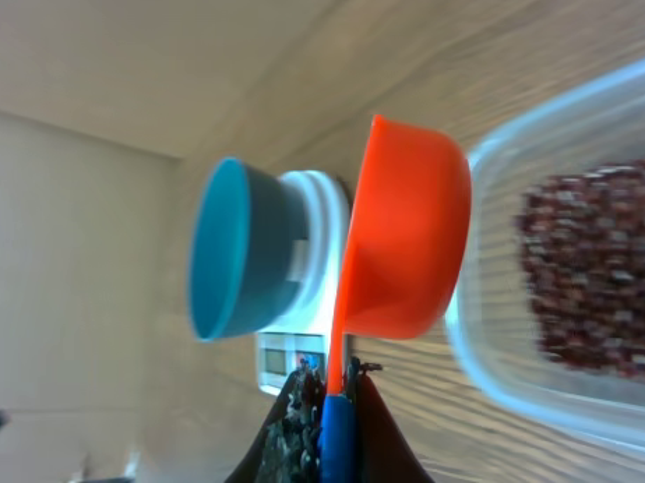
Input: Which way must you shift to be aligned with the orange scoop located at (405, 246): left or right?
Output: right
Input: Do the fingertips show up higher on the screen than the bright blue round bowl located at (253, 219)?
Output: no
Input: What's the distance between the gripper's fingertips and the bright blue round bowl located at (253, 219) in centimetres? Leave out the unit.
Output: 26.7
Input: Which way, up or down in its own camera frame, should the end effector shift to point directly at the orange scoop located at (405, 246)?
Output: up
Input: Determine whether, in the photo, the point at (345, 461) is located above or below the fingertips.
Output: below
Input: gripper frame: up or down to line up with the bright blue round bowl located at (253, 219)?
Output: down
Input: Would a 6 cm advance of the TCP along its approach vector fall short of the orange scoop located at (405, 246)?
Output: no
